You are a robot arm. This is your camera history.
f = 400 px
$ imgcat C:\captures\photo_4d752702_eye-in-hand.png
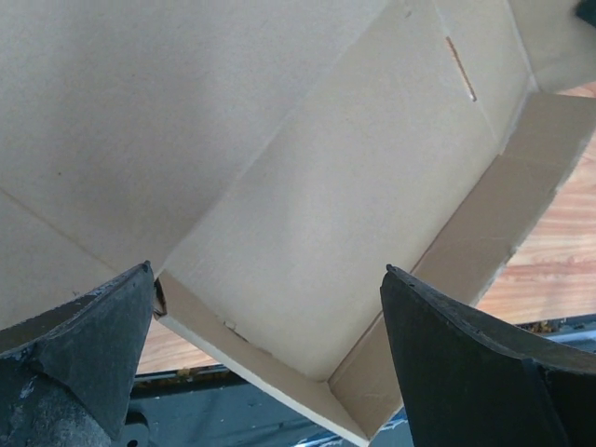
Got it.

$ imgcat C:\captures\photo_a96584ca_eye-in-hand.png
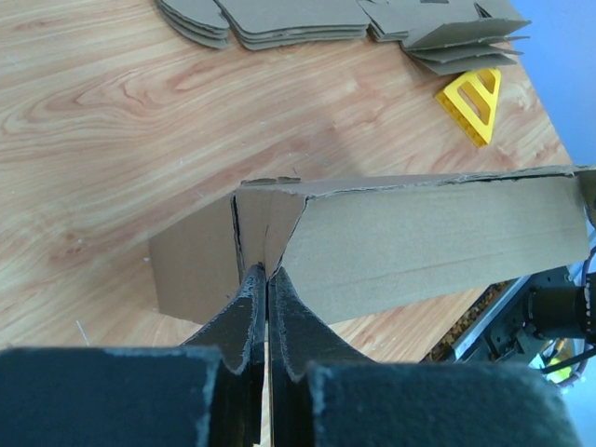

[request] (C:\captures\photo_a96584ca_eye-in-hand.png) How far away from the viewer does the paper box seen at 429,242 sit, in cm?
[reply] 21 cm
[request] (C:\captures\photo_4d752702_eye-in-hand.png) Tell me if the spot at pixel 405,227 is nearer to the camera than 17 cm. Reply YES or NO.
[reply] NO
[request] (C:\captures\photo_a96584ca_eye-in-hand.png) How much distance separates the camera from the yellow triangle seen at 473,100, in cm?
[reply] 56 cm
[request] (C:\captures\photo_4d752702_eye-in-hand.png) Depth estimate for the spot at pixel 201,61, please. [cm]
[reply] 21 cm
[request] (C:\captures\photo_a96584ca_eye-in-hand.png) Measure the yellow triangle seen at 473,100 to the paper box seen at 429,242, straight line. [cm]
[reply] 43 cm
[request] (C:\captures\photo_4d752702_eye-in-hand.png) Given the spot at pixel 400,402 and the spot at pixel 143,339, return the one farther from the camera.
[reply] The spot at pixel 400,402
